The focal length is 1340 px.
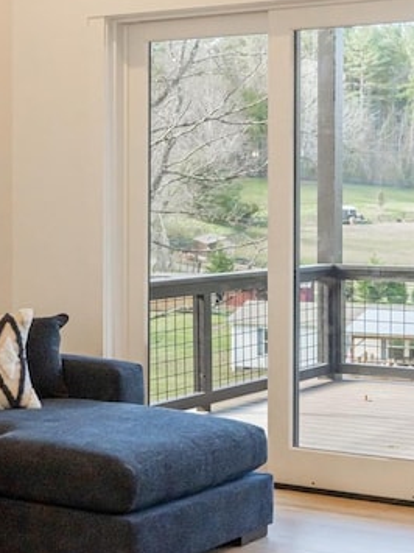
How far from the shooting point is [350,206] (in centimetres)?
583

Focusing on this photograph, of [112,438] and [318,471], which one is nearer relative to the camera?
[112,438]

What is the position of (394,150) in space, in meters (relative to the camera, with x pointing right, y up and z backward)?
(0.78, 0.52, -5.71)

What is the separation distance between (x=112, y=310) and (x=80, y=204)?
1.74ft

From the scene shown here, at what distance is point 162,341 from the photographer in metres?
6.39

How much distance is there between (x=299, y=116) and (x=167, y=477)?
204 cm

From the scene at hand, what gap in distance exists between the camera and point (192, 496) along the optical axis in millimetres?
4719

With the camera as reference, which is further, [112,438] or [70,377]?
[70,377]

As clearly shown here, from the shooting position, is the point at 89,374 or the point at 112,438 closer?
the point at 112,438

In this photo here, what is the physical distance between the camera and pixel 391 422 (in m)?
5.73

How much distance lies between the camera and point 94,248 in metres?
6.40

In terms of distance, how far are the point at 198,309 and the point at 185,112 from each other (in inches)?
35.8

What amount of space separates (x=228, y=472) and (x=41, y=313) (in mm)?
2037

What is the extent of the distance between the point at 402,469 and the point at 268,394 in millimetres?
713

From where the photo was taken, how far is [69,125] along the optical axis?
21.2 feet

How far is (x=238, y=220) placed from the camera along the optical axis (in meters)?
6.14

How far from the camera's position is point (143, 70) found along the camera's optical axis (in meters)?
6.39

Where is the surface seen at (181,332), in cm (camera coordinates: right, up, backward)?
(-12, -27, -633)

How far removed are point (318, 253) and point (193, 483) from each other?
1559 mm

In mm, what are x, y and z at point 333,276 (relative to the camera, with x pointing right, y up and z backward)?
(551, -3, -5871)

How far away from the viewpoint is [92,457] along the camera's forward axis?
4451 mm
